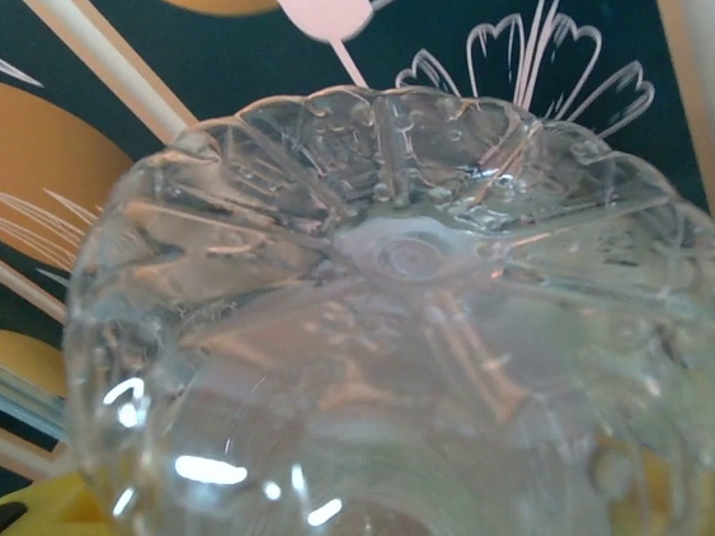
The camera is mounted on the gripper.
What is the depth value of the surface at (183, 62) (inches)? 14.1 inches, roughly.
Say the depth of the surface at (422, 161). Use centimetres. 15.7 centimetres or so.
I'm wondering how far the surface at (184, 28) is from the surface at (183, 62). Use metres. Straight line: 0.025 metres.
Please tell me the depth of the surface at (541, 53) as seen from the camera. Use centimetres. That's 30.9 centimetres.
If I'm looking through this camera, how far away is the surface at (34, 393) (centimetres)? Depth: 80.5 centimetres.
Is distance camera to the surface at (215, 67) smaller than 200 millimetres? No.
